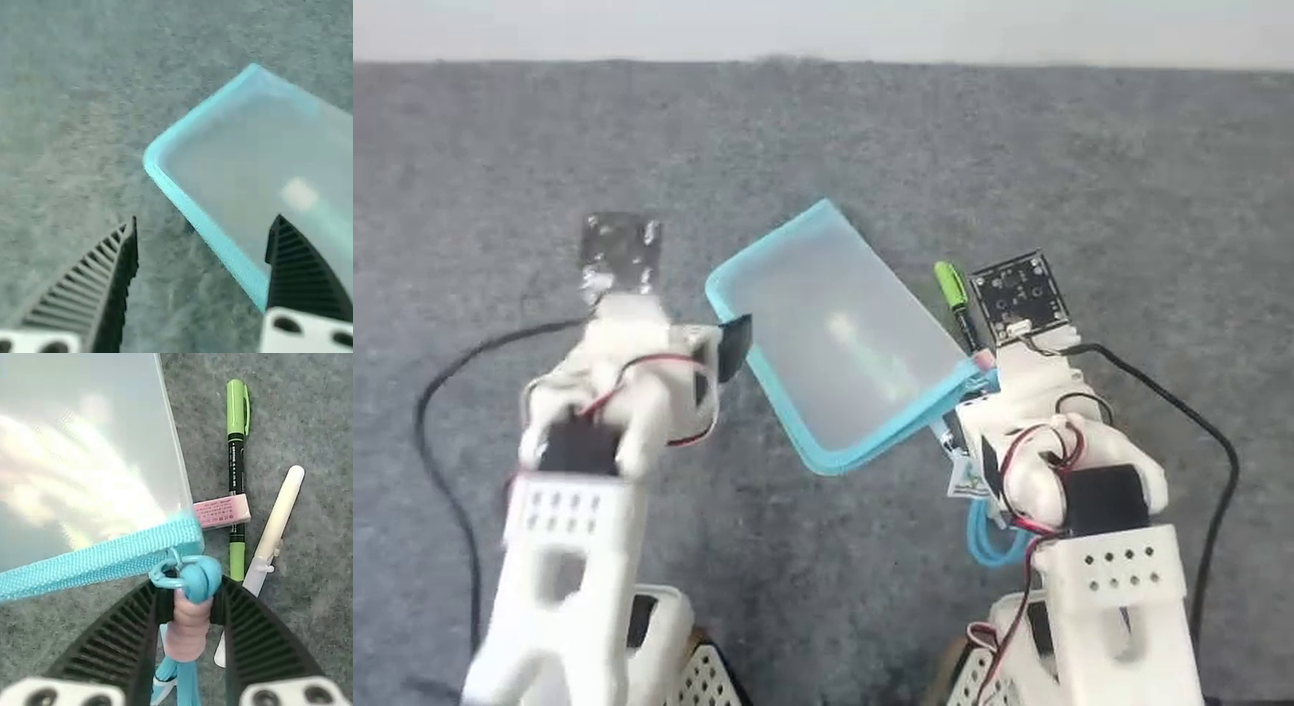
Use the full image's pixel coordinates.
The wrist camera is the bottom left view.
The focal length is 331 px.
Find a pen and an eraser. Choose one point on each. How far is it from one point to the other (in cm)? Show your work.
Pen: pixel (235, 463), depth ≈ 22.5 cm
Eraser: pixel (222, 510), depth ≈ 20.6 cm
Difference in the image plane ≈ 3.4 cm
Depth difference = 22.5 − 20.6 = 1.9 cm
Distance = √(difference in the image plane² + depth difference²) = √(3.4² + 1.9²) = 3.9 cm
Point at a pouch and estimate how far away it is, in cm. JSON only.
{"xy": [69, 463], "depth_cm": 21.0}
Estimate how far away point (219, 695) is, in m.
0.205
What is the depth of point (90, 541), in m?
0.194
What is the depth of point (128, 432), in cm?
21.7
